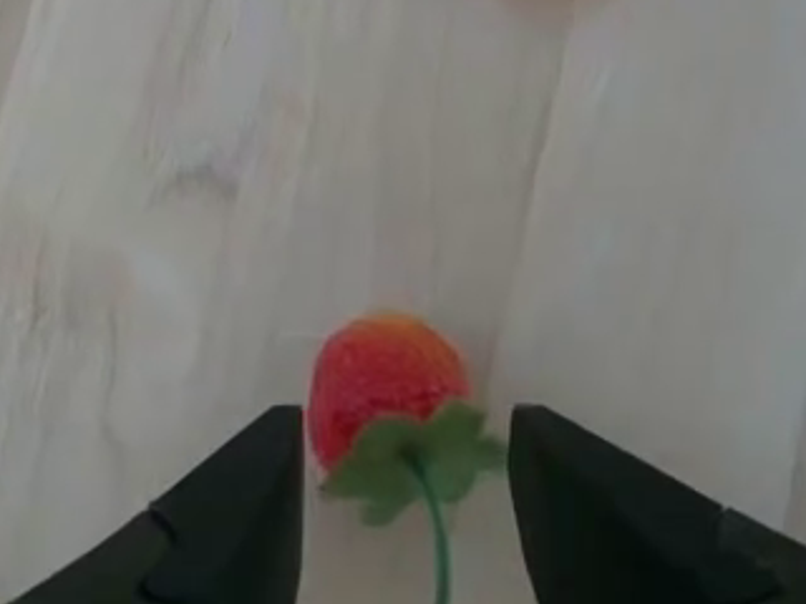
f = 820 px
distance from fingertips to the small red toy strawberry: 0.2 centimetres.
